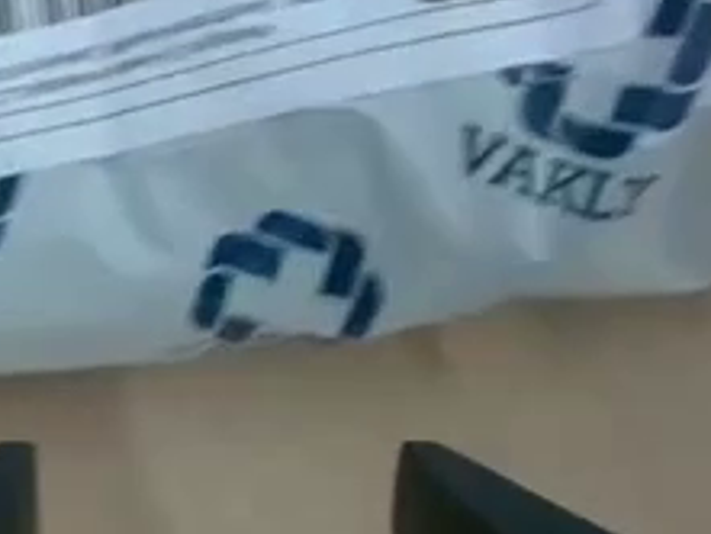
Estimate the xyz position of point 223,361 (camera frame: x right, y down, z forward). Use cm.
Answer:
(-2.0, 1.4, 15.4)

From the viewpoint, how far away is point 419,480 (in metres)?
0.104

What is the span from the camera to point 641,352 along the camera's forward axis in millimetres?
148

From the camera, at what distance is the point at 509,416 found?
14.7cm

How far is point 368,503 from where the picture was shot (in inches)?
5.71

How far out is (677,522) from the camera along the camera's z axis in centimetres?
14.0

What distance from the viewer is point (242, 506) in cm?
14.6

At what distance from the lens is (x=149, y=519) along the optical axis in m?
0.146

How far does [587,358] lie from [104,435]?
6.9 cm

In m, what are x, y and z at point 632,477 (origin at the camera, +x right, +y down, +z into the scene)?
(0.034, 0.027, 0.142)

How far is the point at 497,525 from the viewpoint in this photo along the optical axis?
0.089m

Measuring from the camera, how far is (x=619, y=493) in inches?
5.58

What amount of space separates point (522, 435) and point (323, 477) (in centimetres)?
2.7

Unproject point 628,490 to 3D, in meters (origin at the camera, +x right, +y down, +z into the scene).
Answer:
(0.034, 0.029, 0.142)
